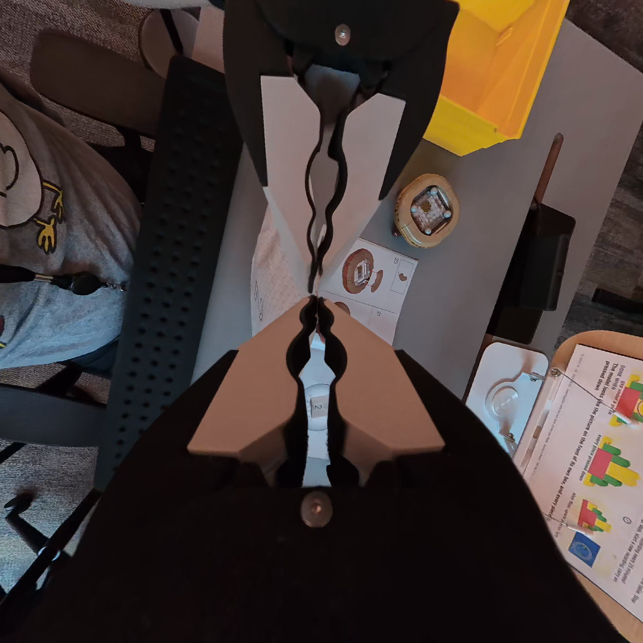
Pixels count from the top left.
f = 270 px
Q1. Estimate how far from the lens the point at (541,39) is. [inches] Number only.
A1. 13.8

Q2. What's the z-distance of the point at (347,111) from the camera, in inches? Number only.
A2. 4.8

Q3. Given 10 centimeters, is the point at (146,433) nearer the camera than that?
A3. yes

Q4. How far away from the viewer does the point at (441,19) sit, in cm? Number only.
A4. 10.5

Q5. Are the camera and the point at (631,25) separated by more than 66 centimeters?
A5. yes

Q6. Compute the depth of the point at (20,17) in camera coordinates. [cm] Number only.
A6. 81.0

